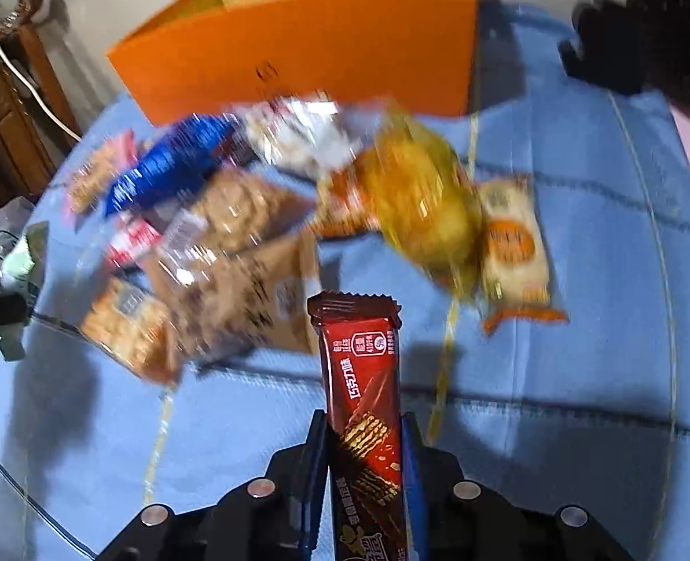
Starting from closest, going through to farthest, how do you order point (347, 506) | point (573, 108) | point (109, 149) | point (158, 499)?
1. point (347, 506)
2. point (158, 499)
3. point (573, 108)
4. point (109, 149)

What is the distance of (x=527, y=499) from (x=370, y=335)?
0.422ft

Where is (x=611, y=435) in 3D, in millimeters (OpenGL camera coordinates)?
(146, -79, -141)

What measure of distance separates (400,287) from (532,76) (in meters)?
0.280

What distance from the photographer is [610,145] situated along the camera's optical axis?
0.768ft

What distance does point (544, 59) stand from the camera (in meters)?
0.301

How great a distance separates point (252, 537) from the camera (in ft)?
0.183

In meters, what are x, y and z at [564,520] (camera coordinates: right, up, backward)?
(0.046, -0.049, -0.052)

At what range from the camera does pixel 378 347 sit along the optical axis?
10.2 centimetres

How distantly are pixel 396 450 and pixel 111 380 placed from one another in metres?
0.217

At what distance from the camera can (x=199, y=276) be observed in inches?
7.19

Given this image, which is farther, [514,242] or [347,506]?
[514,242]

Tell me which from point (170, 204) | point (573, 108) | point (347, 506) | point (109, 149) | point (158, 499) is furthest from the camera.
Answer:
point (109, 149)

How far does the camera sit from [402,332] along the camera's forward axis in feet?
0.622

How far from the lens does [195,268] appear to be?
19.0 cm

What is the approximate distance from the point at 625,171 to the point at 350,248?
0.786 ft

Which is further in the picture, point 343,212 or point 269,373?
point 343,212

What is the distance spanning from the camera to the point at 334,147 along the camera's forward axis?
218mm

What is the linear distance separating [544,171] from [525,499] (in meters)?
0.219

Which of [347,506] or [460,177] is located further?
[460,177]

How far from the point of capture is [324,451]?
0.091 meters

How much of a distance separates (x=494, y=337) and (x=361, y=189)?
0.115 metres

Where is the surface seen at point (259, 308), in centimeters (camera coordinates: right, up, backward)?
(-4.3, -1.4, -17.6)
